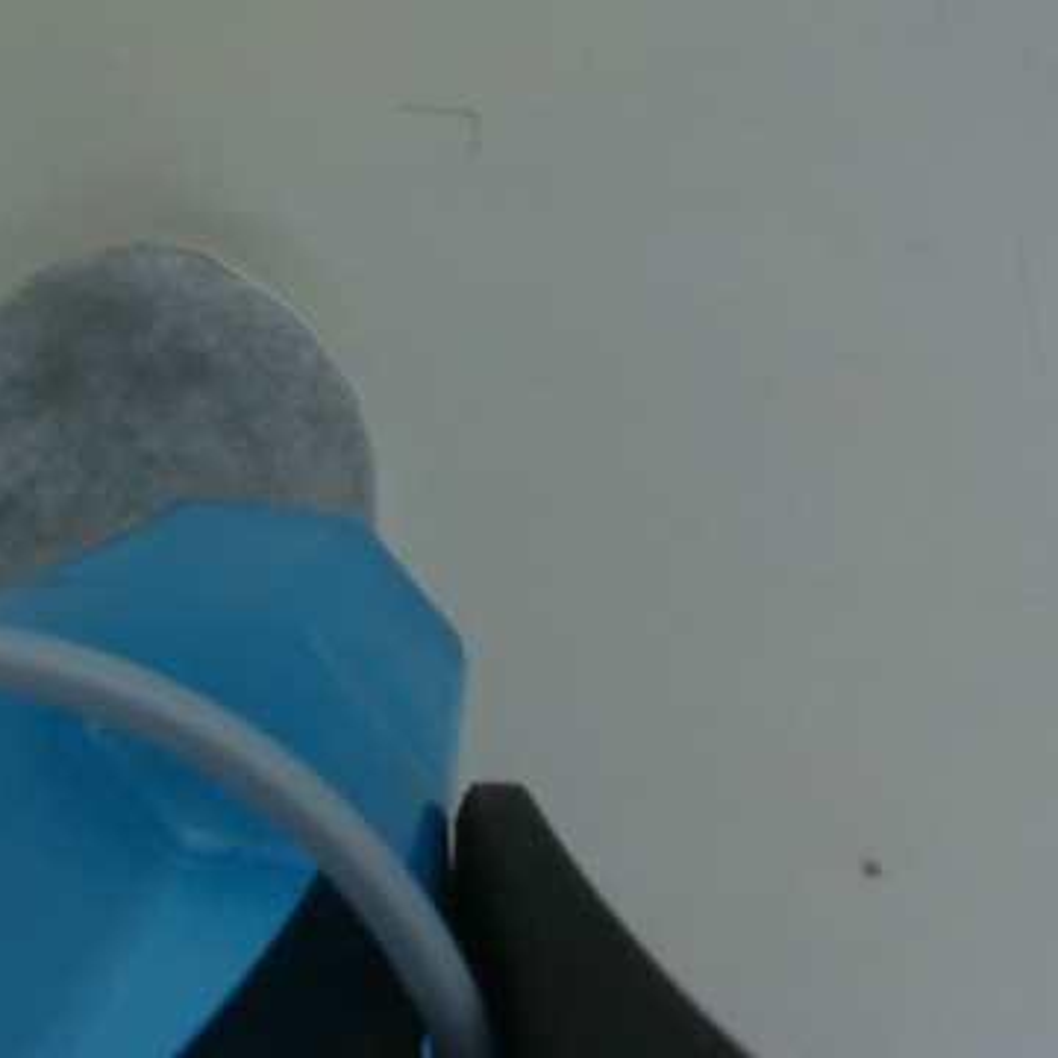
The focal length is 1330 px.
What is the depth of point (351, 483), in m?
0.247
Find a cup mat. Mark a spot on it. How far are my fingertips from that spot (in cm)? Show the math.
Where the fingertips would meet: at (438, 880), depth ≈ 11.9 cm
Cup mat: at (145, 412), depth ≈ 24.5 cm
Ahead = object depth - fingertip depth = 24.5 - 11.9 = 12.6 cm
Right of the fingertips ≈ -4.7 cm
Down from the fingertips ≈ -5.3 cm
Straight-line distance = √(ahead² + right² + down²) = √(12.6² + (-4.7)² + (-5.3)²) = 14.5 cm
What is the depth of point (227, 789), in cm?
17.2
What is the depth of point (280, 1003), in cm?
8.0
